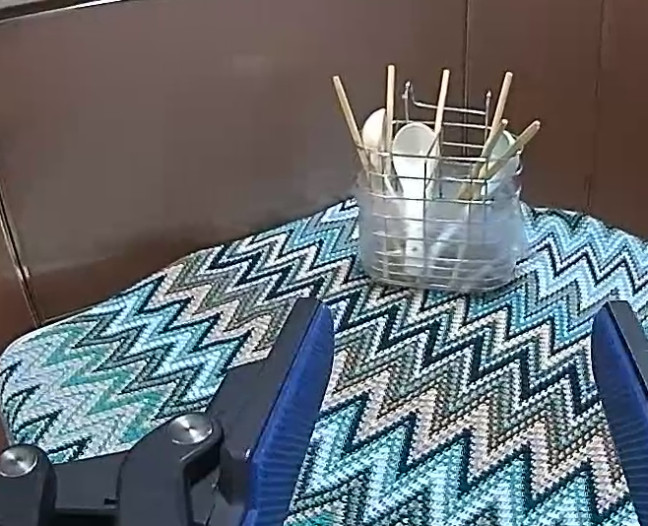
Comparing the spot at pixel column 262, row 180 with the spot at pixel column 272, row 410, the object at greater depth is the spot at pixel column 262, row 180.
The distance between the lens and the spot at pixel column 534, row 26 is 0.759 m.
The spot at pixel column 327, row 186 is at a depth of 0.706 m.
